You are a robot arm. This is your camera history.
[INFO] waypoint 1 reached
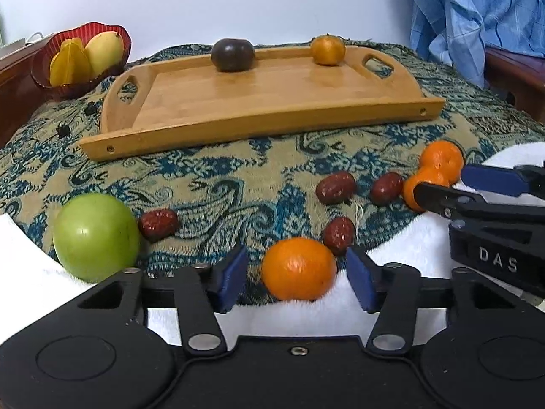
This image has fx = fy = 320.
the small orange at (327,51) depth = 0.44m.
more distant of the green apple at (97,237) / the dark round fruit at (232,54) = The dark round fruit.
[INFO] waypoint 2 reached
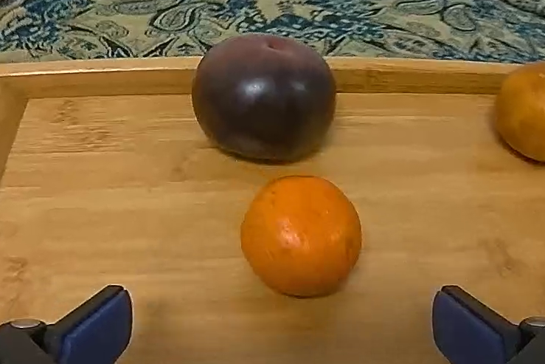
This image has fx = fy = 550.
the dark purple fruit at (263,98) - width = 0.06m.
